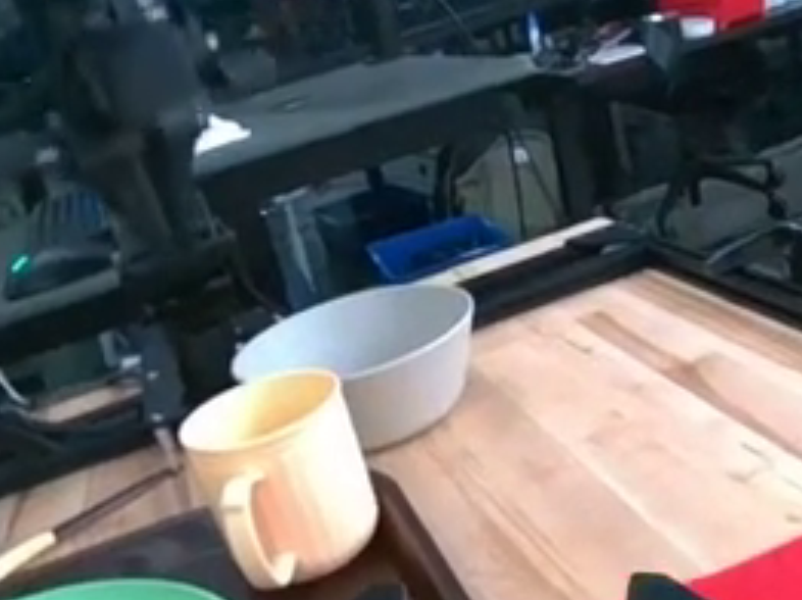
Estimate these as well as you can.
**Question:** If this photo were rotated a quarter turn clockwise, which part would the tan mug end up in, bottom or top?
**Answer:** top

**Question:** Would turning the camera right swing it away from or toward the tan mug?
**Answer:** away from

